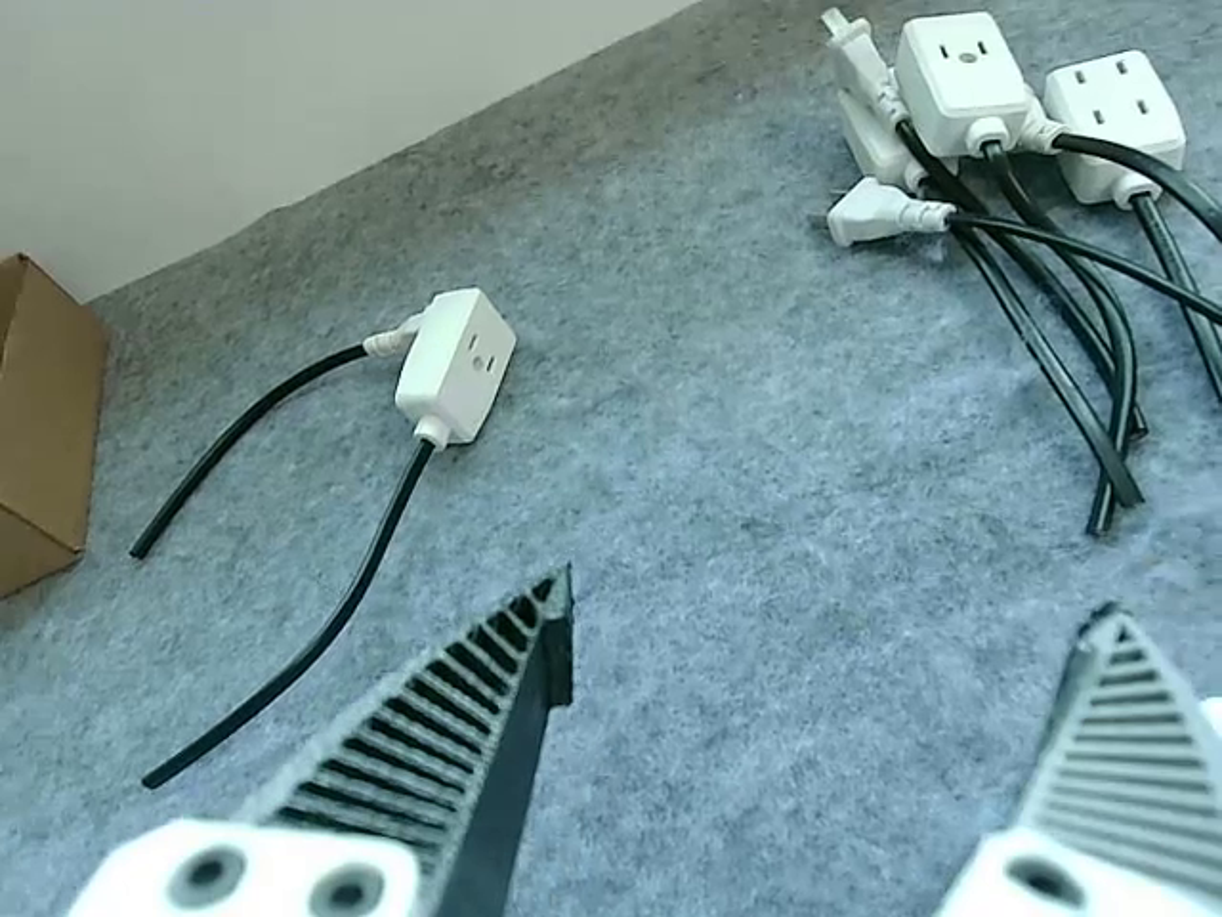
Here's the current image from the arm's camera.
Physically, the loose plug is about 40 millimeters in length.
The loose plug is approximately 19 millimeters in width.
